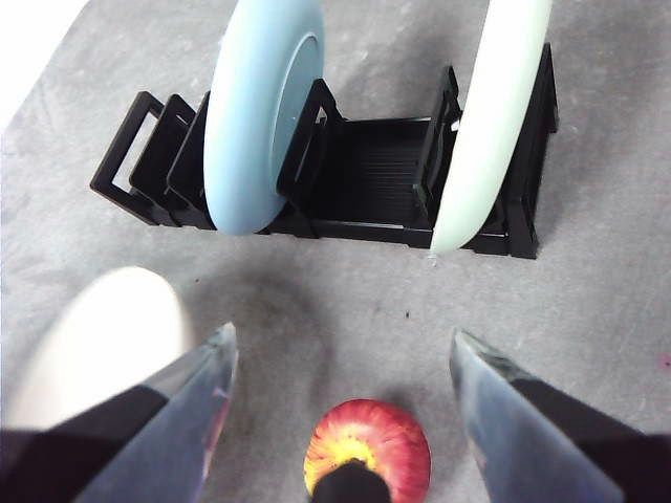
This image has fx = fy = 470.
please estimate depth for the apple at 367,450 I'd estimate 25.9 cm.
I'd like the distance from the camera to the pale green plate at 493,114. The depth is 20.2 cm.
Tell me the distance between the black rack at 346,179 and the pale green plate at 493,114. Roughly 22.8 cm in a straight line.
